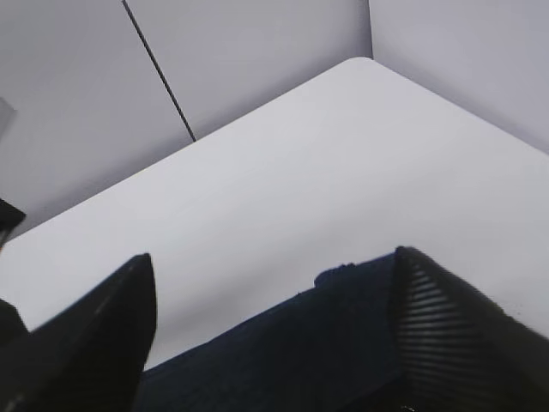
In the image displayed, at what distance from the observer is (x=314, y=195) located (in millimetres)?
477

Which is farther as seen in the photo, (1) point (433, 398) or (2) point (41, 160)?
(2) point (41, 160)

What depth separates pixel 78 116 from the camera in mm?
541

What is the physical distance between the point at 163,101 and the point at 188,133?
0.065 meters

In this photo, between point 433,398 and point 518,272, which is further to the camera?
point 518,272

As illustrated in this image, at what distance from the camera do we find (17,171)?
0.553 meters

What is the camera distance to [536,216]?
384 millimetres

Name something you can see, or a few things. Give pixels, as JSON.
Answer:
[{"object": "fabric", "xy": [292, 352]}]

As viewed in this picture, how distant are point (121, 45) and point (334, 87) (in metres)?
0.290

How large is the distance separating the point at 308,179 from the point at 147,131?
252 mm

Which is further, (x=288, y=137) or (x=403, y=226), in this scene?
(x=288, y=137)

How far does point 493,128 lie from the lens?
18.52 inches

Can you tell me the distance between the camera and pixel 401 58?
23.84 inches

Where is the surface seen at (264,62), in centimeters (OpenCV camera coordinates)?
(-1.7, -18.5, 61.0)

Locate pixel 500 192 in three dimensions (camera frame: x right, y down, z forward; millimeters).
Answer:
(217, 2, 411)

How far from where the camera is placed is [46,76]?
19.52 inches

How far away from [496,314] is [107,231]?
1.710ft

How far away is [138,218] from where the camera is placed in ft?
1.758
